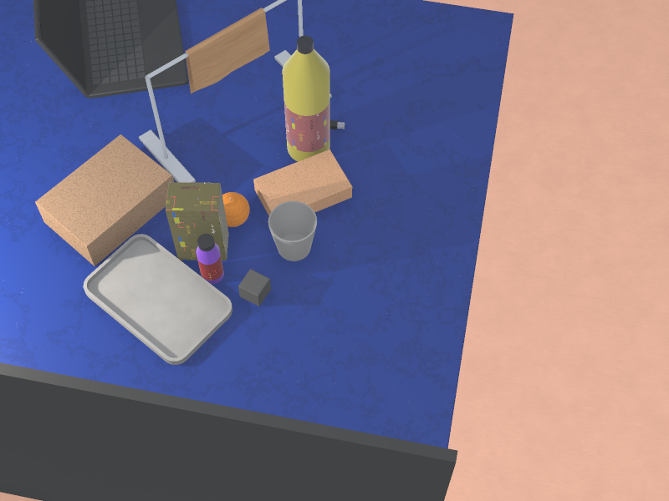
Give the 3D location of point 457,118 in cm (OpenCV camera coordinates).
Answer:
(25.5, -27.6, 211.8)

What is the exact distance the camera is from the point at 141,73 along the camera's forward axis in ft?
7.092

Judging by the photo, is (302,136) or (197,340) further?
(302,136)

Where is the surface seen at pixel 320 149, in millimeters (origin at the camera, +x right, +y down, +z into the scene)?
(-28, -203, 2028)

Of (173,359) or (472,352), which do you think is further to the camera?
(472,352)

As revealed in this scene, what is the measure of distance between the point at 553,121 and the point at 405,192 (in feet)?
3.497

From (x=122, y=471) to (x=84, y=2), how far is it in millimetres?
1033

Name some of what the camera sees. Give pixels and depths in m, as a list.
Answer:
- cup (293,228): 1.956 m
- block (254,287): 1.862 m

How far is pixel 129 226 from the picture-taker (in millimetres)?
1943

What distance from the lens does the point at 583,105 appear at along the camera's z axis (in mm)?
2964

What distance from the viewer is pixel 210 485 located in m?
1.983

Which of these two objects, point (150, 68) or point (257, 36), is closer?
point (257, 36)

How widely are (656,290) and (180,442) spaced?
1421 millimetres

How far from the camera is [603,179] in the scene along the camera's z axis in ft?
9.279

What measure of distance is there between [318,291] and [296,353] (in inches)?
5.24

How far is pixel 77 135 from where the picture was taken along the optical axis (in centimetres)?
209.3

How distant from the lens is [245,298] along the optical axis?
6.208 ft

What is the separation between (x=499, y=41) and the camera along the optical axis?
222.8cm
